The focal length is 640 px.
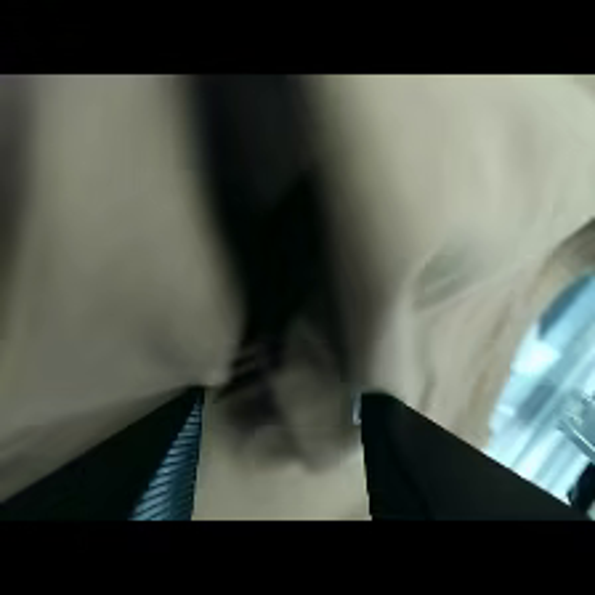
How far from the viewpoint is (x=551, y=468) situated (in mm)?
551

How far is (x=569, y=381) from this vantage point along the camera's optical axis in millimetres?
505

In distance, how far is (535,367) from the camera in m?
0.459

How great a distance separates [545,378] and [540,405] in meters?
0.024

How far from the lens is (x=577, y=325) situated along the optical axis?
48.1cm

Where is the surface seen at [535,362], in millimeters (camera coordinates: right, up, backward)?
(184, -39, -455)

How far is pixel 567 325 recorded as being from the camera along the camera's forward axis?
0.466 meters

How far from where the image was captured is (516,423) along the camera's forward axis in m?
0.473

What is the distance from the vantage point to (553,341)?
462 millimetres

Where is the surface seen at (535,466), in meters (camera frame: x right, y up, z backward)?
(0.211, -0.130, -0.523)

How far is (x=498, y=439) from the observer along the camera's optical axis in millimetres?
463

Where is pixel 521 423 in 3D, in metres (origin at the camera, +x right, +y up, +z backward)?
(0.184, -0.087, -0.480)

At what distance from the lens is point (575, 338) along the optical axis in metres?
0.490
